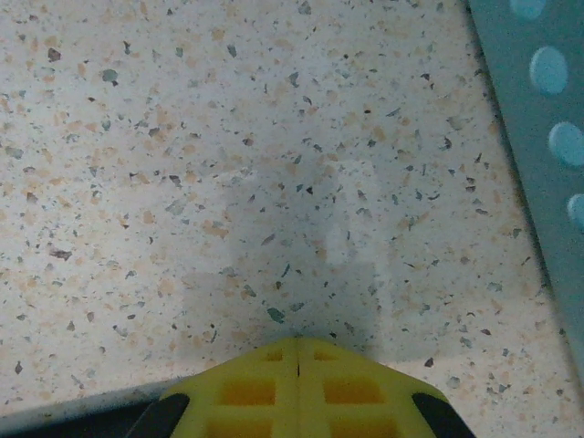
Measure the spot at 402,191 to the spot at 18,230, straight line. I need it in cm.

9.8 cm

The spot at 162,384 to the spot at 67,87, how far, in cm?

8.0 cm

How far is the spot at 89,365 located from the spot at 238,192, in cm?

6.0 cm

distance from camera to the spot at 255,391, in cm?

7.3 cm

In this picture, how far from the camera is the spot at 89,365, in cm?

9.3 cm

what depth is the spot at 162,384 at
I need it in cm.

9.4 cm

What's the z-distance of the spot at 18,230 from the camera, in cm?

8.9 cm

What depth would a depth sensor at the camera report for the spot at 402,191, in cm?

9.2 cm

